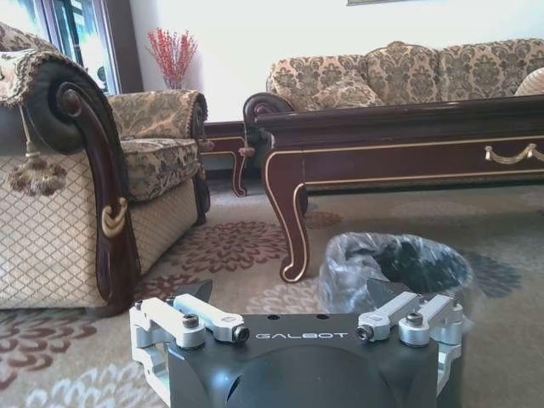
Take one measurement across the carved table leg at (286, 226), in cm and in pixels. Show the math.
Physical size ≈ 40.2 cm
Opposite edges: (281, 152), (291, 281)
Size in pixels = √((291 − 281)² + (281 − 152)²) = 129 px
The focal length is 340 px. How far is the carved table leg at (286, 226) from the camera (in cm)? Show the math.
Depth = focal length × physical size ÷ size in pixels = 340 × 40.2 ÷ 129 = 106.0 cm
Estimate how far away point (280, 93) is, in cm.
215.5
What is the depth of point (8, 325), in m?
0.912
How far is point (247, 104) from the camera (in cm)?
205.7
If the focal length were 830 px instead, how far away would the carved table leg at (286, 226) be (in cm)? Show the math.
Depth = focal length × physical size ÷ size in pixels = 830 × 40.2 ÷ 129 = 258.7 cm
